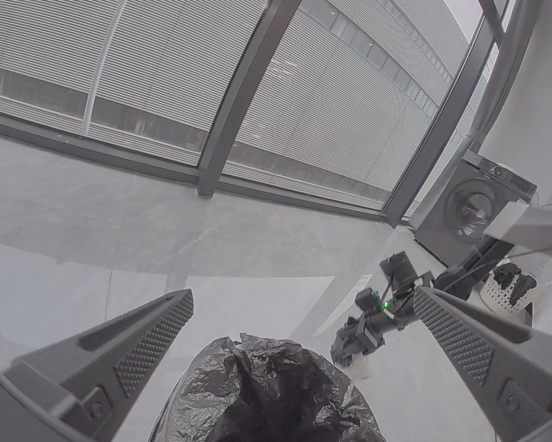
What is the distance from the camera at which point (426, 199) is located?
1687mm

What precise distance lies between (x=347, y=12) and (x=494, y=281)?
1804 mm

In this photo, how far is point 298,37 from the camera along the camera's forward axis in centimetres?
78.3

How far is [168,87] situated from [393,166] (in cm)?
147.4

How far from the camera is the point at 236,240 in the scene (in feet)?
2.72

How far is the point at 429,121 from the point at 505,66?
35.43 inches

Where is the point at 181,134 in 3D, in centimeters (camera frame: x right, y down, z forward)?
(-40.8, -35.1, 91.7)

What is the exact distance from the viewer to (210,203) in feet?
3.09

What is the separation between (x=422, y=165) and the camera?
1.51m

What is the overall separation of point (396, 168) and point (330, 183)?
591mm

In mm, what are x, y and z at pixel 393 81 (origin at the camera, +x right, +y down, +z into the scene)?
(665, -774, 1064)

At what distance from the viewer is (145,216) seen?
70.1cm

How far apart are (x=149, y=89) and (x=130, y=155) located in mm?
274

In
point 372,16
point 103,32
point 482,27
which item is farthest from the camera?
point 482,27

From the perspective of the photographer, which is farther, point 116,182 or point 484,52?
point 484,52

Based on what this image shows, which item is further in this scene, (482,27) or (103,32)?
(482,27)

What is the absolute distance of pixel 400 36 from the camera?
89.2cm

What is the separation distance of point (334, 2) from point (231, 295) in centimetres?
119.1

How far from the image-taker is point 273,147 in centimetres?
109.1

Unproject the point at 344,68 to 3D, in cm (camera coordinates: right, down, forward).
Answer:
(32.2, -72.5, 93.4)

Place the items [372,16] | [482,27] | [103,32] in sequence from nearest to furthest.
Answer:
1. [103,32]
2. [372,16]
3. [482,27]

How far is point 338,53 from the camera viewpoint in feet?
2.87

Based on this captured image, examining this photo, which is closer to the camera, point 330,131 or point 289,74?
point 289,74
